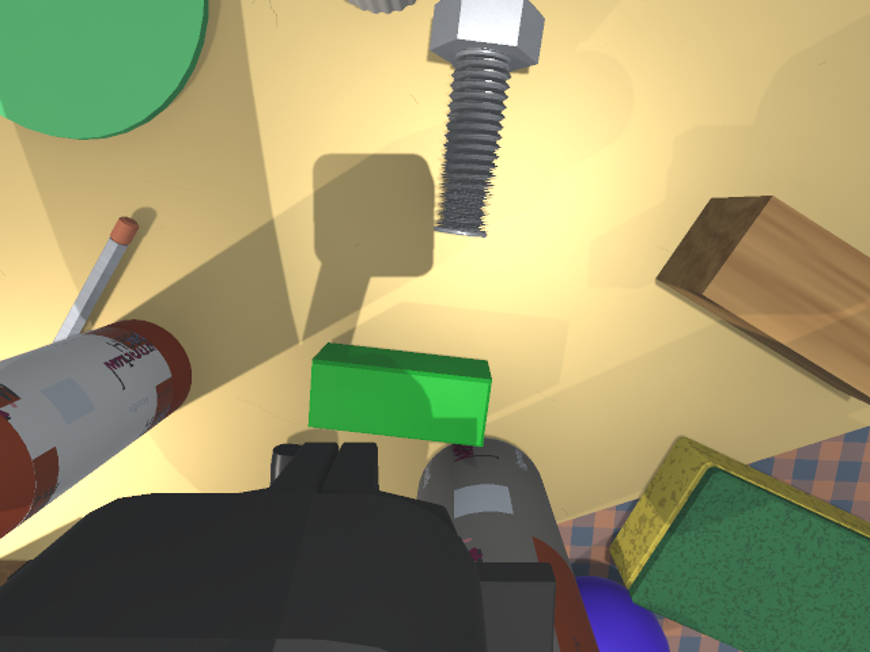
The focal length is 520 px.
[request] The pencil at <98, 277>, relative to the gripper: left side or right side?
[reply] Left
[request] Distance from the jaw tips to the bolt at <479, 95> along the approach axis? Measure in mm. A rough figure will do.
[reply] 50mm
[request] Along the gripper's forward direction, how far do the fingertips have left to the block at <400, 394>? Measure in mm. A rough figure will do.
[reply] 46mm
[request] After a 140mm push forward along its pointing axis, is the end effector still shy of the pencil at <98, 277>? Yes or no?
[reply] No
